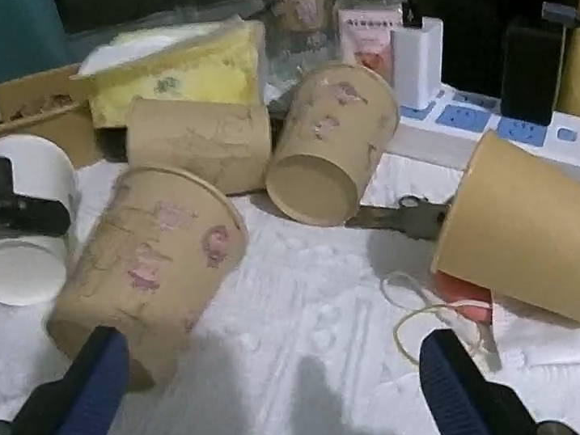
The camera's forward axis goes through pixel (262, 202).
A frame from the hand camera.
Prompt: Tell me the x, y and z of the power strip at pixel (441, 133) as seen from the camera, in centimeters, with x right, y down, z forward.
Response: (11.2, -4.5, 31.2)

